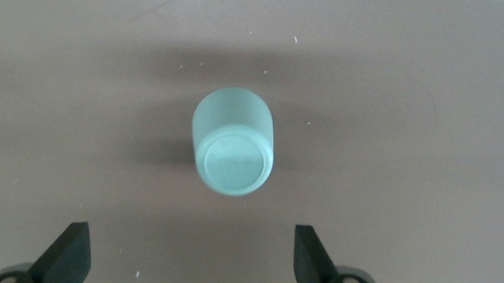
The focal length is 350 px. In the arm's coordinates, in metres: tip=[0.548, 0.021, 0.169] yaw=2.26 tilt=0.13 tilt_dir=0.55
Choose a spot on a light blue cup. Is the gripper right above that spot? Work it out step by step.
Light blue cup: pixel (233, 141)
Spot straight below the gripper: (204, 158)
Error right in the picture ≈ 0.020 m
Error up in the picture ≈ 0.012 m
Picture right, in the arm's axes = (cos(yaw), sin(yaw)) = (cos(2.26), sin(2.26)) = (-0.636, 0.772)
Picture up, in the arm's axes = (-sin(yaw), cos(yaw)) = (-0.772, -0.636)
Move = error right × picture right + error up × picture up = 0.020 × (-0.636, 0.772) + 0.012 × (-0.772, -0.636) = (-0.022, 0.008) m
Target = tip + move = (0.548, 0.021) + (-0.022, 0.008) = (0.526, 0.029) m
Length of the move = √((-0.022)² + 0.008²) = 0.023 m
Lined up (within 0.02 m)? 0.023 ≥ 0.02, so no
